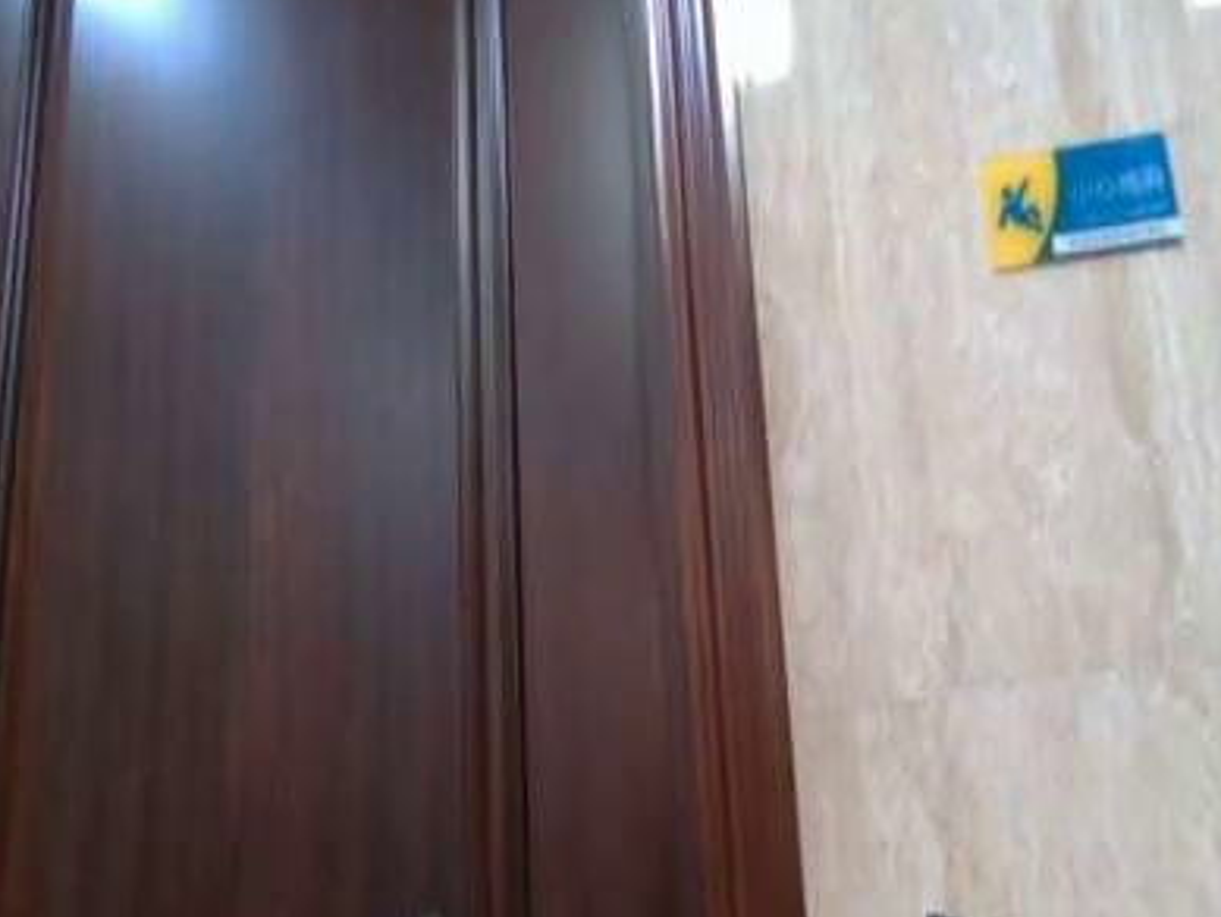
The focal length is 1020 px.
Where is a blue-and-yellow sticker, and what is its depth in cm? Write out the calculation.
Position in the image: (1106, 196)
Edge pixels: (990, 216), (1176, 184)
Apparent size = sqrt((1176 - 990)^2 + (216 - 184)^2) = 189 px
Real size: about 12.0 cm
Depth = focal length * real size / apparent size = 1020 * 12.0 / 189 = 64.8 cm
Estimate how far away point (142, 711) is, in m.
0.789
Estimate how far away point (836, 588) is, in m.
0.637
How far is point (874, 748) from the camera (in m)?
0.612
